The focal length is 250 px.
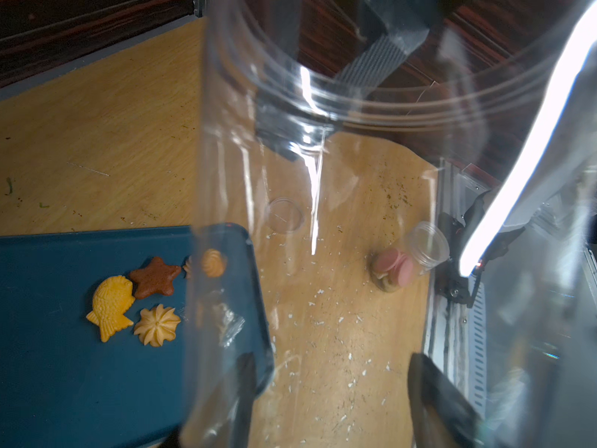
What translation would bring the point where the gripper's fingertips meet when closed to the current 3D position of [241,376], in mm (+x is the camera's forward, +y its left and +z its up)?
(-13, 29, 6)

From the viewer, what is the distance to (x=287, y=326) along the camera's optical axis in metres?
0.367

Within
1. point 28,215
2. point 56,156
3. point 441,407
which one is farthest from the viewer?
point 56,156

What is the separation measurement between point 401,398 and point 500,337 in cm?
25.2

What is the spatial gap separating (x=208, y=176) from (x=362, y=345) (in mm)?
357

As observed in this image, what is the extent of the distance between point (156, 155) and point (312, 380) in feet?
1.300

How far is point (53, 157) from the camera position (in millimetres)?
379

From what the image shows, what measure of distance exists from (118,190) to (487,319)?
661 millimetres

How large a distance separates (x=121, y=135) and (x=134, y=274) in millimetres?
229

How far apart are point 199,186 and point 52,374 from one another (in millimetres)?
259

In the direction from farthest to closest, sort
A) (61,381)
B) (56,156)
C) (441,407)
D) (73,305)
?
(56,156) → (73,305) → (61,381) → (441,407)

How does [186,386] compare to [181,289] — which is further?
[181,289]

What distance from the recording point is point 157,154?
0.430 meters

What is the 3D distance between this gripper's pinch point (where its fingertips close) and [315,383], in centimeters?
28.7

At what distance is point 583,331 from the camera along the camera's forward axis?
509 millimetres

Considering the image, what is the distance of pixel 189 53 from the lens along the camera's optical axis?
1.925 feet

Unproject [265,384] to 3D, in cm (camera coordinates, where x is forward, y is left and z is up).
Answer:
(32.0, 3.9, -19.0)

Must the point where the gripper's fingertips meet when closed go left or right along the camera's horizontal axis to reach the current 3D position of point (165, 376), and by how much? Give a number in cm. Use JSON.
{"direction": "left", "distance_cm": 15.3}

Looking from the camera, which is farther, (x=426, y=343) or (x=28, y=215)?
(x=426, y=343)

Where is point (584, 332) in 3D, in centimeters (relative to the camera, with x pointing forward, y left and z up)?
(51.0, -67.0, -23.8)

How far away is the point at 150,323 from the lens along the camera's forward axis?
0.994 feet

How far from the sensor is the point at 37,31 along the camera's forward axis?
1.389ft

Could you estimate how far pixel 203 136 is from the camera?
0.476 meters

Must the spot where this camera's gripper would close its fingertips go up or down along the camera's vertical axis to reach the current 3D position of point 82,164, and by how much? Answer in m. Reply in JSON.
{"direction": "up", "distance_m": 0.128}

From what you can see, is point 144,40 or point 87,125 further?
point 144,40

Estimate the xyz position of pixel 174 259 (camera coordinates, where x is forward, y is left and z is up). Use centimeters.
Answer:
(35.3, 16.1, -4.5)

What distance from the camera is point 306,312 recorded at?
15.21 inches
